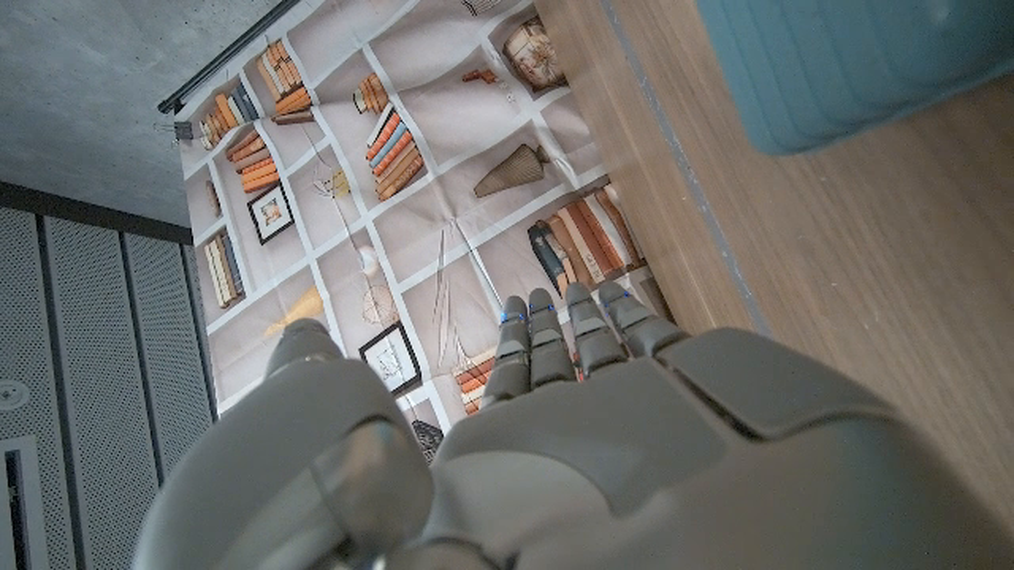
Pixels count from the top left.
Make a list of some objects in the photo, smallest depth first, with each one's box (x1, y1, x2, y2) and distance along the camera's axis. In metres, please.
- bookshelf print curtain: [177, 0, 608, 402], 0.692 m
- black curtain rod: [157, 0, 301, 114], 0.929 m

